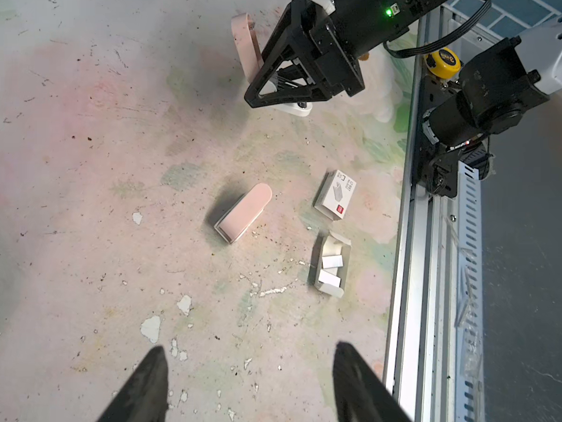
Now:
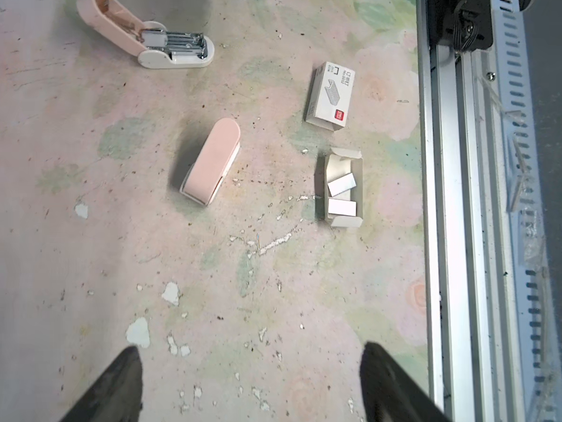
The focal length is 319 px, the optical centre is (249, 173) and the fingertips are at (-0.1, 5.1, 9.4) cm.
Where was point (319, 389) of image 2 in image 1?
out of view
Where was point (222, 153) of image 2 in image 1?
[255, 207]
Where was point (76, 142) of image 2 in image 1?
[148, 168]
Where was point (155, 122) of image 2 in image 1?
[207, 172]
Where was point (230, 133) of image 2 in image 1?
[264, 195]
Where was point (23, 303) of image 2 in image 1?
[72, 273]
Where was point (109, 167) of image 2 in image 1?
[166, 193]
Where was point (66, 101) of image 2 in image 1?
[150, 137]
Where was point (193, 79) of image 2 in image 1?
[241, 151]
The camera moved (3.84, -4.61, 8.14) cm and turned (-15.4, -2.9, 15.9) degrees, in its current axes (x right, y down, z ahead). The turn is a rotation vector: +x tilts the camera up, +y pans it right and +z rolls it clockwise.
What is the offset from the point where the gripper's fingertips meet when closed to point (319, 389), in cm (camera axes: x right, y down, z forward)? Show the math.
Same point in image 1: out of view, so can't triangulate
Estimated depth ~ 26.0 cm
Right of the camera ~ 5.7 cm
Down from the camera ~ 16.4 cm
Offset = (right, down, depth) - fingertips = (5.7, 16.4, 26.0) - (-0.1, 5.1, 9.4) = (5.8, 11.3, 16.6) cm
Would the fingertips close on that exact spot? no
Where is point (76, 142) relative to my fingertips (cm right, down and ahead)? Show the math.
Same point in image 1: (148, 168)
Lens distortion: small
With the camera's turn undone = (148, 168) rotated by (15.4, 2.9, -15.9) degrees = (153, 108)
Parallax in x = 153 - 76 = 77 px
Pixels from centre = 153 - 249 = -96 px
Depth = (focal length * move right - pixels from centre * move ahead) / parallax = (319 * 3.84 - (-96) * 8.14) / 77 = (1224.96 - (-781.44)) / 77 = 2006.4 / 77 = 26.1 cm
Right of the camera = (x - centre x) * depth / focal length = (76 - 249) * 26.1 / 319 = -14.2 cm
Down from the camera = (y - centre y) * depth / focal length = (142 - 173) * 26.1 / 319 = -2.5 cm
Offset = (right, down, depth) - fingertips = (-14.2, -2.5, 26.1) - (-0.1, 5.1, 9.4) = (-14.1, -7.6, 16.7) cm
Would the fingertips close on that exact spot? no
